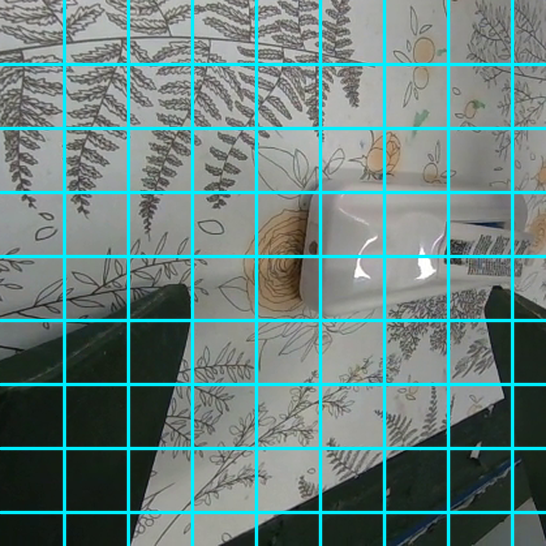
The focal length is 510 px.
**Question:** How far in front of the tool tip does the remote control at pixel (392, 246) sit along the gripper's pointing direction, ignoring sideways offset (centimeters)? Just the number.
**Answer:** 3.5

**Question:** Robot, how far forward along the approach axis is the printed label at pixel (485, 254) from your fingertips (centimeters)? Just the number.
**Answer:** 5.3

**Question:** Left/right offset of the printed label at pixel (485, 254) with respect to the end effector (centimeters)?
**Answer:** 6.2 to the right

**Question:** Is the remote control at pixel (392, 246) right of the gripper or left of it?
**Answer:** right

